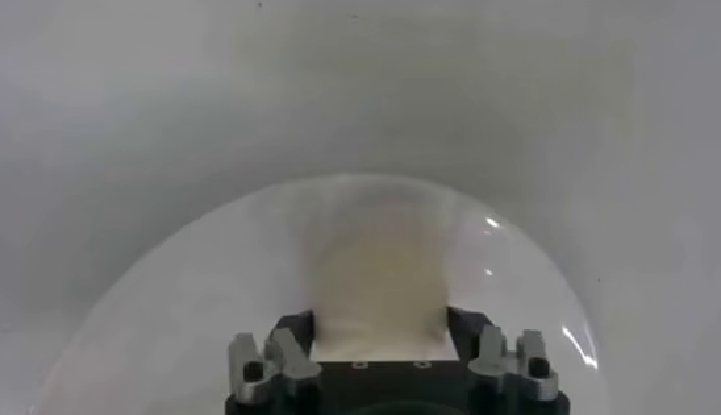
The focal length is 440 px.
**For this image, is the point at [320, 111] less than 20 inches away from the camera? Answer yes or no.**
yes

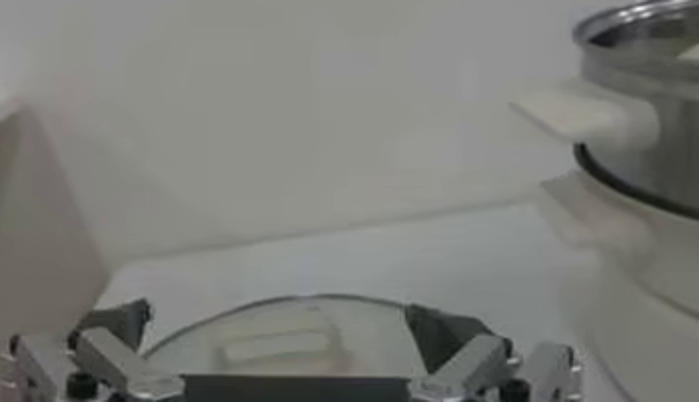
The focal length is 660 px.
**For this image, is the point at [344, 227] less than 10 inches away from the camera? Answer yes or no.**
no

